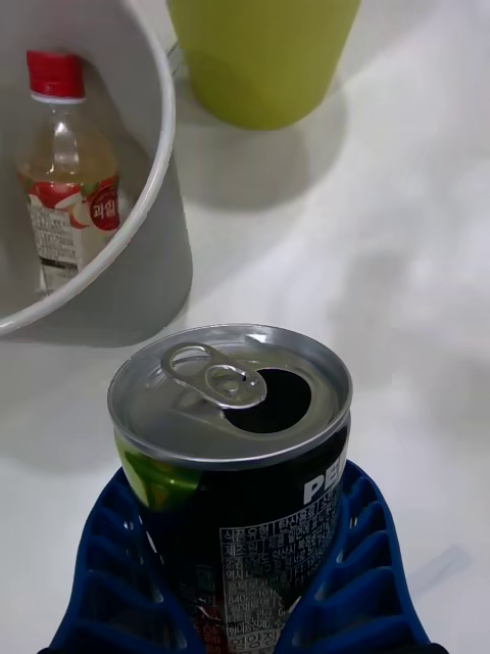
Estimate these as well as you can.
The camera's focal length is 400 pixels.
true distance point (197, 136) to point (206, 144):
14 mm
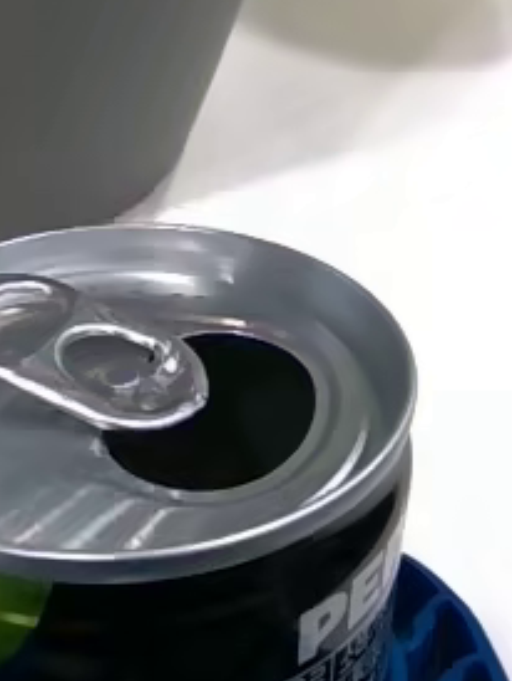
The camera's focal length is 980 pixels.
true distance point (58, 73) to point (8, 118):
19 mm
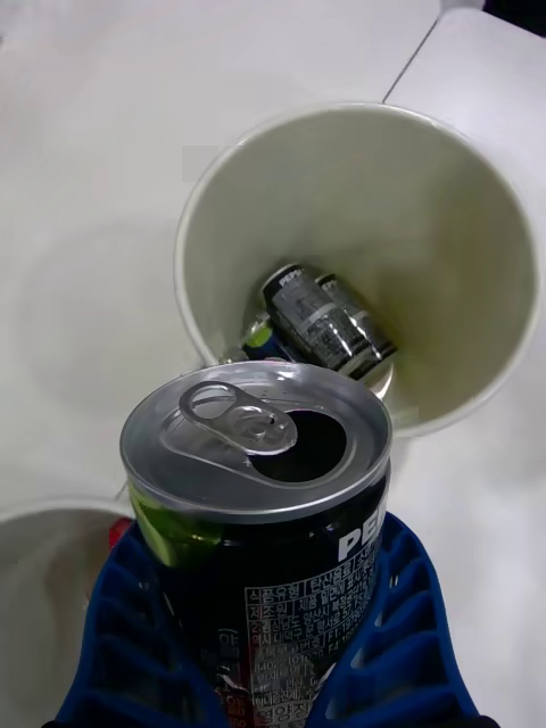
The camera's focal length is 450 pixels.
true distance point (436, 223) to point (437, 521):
279 mm
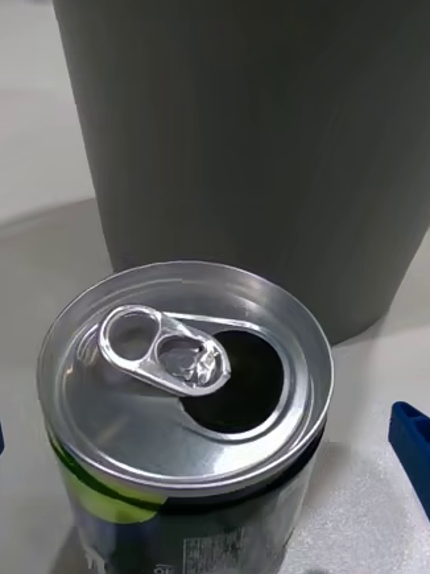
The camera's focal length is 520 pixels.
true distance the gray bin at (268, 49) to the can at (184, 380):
91 mm
